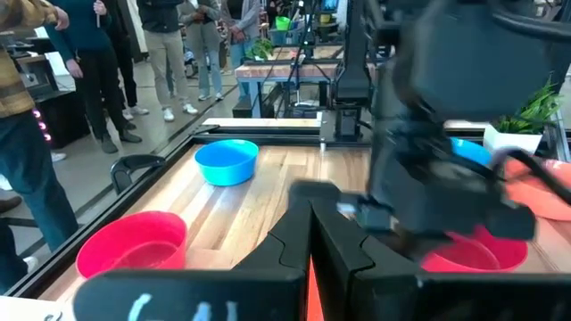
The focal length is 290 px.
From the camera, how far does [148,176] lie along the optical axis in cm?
55.2

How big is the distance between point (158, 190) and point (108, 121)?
10.321ft

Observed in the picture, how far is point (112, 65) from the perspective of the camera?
266.3cm

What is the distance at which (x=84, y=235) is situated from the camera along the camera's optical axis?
40.0cm

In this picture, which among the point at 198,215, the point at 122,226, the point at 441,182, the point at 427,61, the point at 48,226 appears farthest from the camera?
the point at 48,226

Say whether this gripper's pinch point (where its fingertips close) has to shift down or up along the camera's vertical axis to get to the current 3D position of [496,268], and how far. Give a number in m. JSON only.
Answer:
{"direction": "down", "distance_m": 0.106}

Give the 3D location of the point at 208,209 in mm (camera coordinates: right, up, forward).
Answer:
(-131, -76, 475)

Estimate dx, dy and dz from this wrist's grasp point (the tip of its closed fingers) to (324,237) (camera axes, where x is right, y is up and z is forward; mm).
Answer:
(0, -2, -29)

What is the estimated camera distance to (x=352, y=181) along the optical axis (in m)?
0.531

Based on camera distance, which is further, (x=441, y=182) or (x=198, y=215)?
(x=198, y=215)

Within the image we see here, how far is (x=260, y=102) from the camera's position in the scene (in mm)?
1784

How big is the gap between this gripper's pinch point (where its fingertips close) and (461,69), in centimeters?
11.6

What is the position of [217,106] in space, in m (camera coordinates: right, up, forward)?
(-0.926, 0.741, 3.792)

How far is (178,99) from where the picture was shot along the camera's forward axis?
3456mm

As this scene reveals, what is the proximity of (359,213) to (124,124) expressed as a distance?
10.775 feet

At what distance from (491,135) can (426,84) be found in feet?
1.737

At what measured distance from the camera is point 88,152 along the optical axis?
2911mm

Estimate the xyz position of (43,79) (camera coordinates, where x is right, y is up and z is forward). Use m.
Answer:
(-2.718, 0.925, 3.173)

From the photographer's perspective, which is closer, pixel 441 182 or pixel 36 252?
pixel 441 182

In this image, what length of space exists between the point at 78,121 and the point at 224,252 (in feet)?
12.034

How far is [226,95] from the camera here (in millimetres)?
4033

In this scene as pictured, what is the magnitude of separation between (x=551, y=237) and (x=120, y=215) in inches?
24.62

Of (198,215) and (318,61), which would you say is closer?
(198,215)

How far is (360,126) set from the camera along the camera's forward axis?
64.6 centimetres

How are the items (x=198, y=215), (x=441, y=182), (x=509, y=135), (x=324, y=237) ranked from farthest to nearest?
(x=509, y=135)
(x=198, y=215)
(x=441, y=182)
(x=324, y=237)

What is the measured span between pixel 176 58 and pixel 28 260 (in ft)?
7.643

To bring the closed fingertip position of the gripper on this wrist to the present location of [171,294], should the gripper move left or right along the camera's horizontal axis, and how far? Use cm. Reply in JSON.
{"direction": "left", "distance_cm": 2.4}
